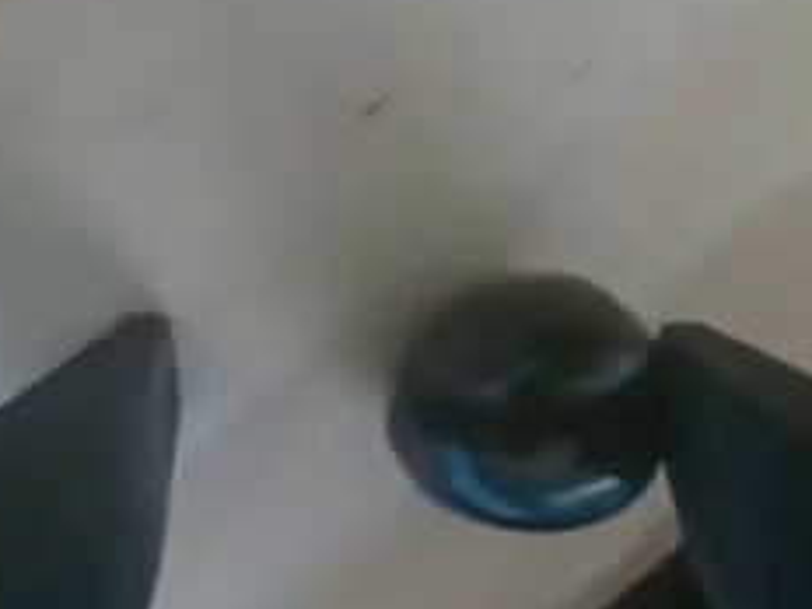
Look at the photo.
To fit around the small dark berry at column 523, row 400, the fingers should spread 0.9 in.
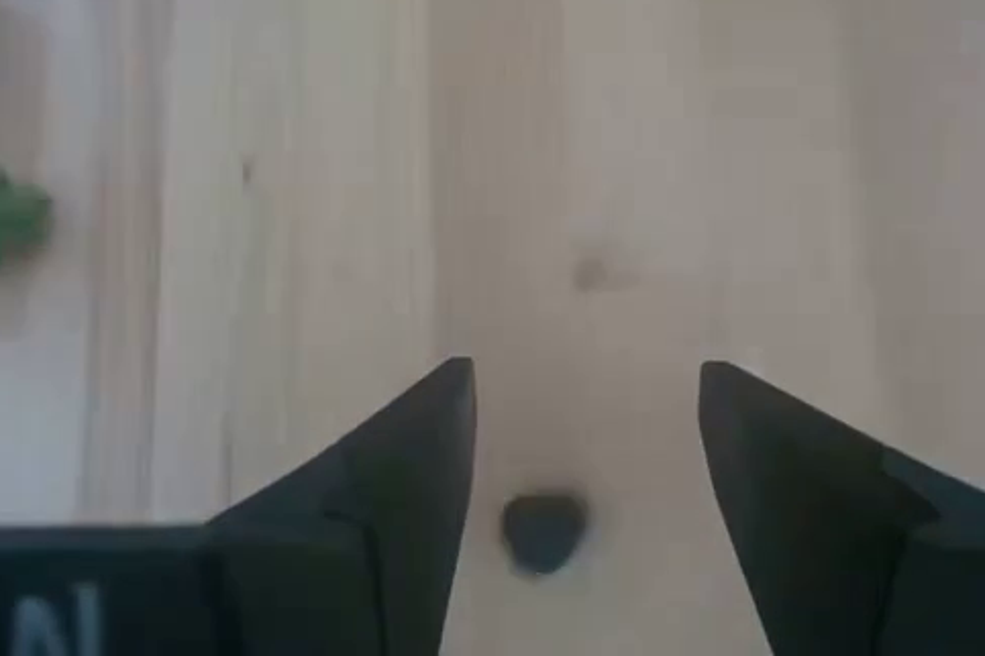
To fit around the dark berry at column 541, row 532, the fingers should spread 1.1 in.
